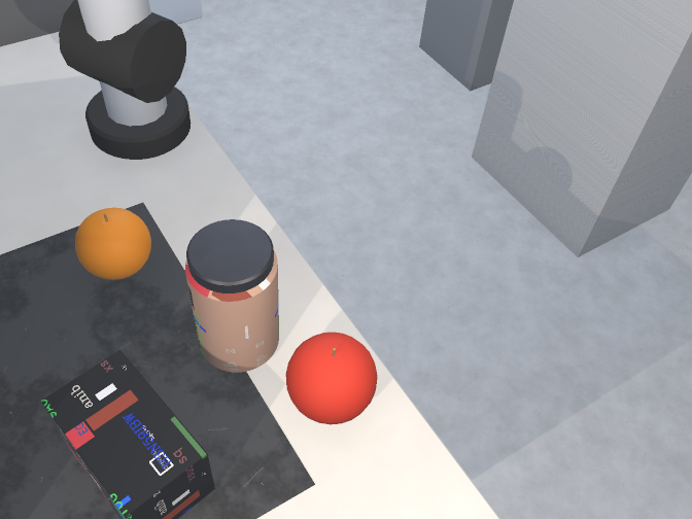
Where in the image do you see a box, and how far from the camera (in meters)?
(130,442), 0.546 meters

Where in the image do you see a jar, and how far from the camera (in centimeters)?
(234, 293), 58.0 centimeters

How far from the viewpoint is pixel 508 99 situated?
6.473ft

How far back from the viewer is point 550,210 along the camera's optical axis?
78.85 inches

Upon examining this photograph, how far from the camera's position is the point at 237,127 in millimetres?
2255

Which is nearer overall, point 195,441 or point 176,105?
point 195,441

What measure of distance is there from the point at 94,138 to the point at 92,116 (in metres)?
0.027

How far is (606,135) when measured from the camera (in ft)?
5.645

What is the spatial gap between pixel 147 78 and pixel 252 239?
30.0 centimetres

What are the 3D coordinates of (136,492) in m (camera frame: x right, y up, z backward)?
(-0.159, -0.177, -0.521)

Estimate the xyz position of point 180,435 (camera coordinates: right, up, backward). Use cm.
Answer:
(-13.3, -14.1, -55.2)

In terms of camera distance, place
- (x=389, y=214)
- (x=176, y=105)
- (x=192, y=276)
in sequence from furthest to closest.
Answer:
(x=389, y=214)
(x=176, y=105)
(x=192, y=276)

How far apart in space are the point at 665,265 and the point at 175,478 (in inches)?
70.86

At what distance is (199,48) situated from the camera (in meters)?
2.518

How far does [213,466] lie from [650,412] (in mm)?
1379

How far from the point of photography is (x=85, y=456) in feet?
1.758

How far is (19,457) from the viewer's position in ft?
1.996

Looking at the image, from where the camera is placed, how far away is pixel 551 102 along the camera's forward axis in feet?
6.019

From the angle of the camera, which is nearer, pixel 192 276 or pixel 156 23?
pixel 192 276
